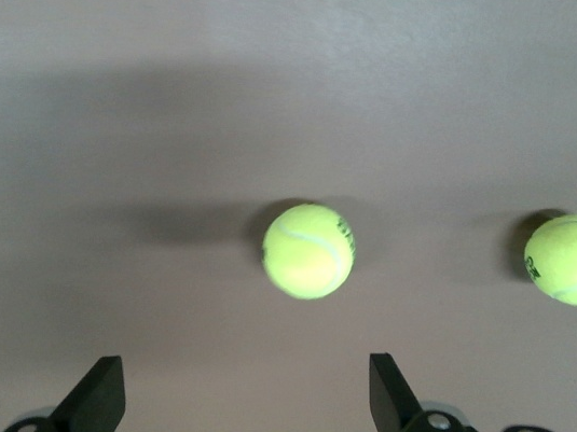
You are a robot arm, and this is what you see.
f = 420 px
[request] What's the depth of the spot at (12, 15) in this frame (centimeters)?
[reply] Roughly 27.0 cm
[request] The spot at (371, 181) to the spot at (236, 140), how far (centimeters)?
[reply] Roughly 10.7 cm
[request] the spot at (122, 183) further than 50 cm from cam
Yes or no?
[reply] No
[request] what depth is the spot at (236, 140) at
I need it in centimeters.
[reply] Roughly 30.8 cm
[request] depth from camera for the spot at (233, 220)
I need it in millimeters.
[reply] Roughly 330 mm
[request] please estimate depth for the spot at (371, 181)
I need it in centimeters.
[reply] Roughly 32.4 cm
